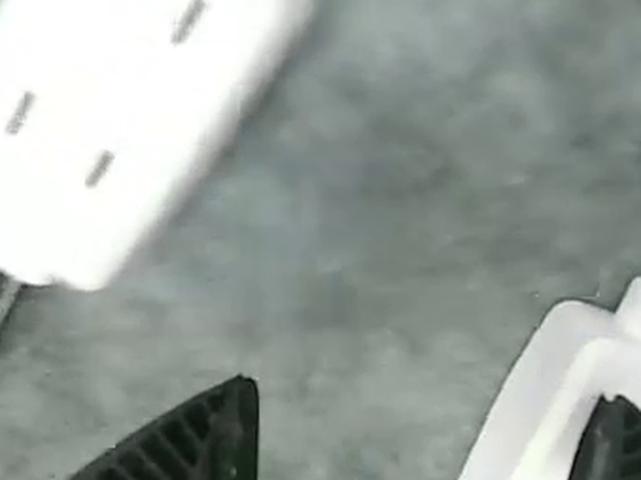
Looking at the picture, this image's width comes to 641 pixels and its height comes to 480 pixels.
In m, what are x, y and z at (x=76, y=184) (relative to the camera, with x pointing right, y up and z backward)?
(-0.031, 0.007, -0.108)

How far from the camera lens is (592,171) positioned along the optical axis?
5.03 inches

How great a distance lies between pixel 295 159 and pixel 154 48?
0.03 metres

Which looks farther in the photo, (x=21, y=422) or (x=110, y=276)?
(x=21, y=422)

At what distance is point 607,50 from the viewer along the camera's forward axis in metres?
0.12

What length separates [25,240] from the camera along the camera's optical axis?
0.364 ft

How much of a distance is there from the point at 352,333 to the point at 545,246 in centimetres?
3.3

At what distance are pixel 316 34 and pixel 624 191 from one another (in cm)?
5.2

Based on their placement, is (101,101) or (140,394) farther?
(140,394)

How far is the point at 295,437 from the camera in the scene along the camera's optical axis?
0.14m

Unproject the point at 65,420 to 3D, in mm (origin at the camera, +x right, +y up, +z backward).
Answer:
(-42, -30, -141)

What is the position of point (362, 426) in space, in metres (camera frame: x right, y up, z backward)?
(0.007, -0.031, -0.141)

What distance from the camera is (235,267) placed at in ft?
0.43

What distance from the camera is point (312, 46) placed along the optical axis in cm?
12.2

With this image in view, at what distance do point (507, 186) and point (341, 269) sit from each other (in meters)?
0.03

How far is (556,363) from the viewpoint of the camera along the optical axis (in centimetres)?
12.8

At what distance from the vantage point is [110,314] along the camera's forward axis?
13.5 cm

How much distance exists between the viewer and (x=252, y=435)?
5.00 inches

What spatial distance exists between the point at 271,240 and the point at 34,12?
48mm

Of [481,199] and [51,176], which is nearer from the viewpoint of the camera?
[51,176]
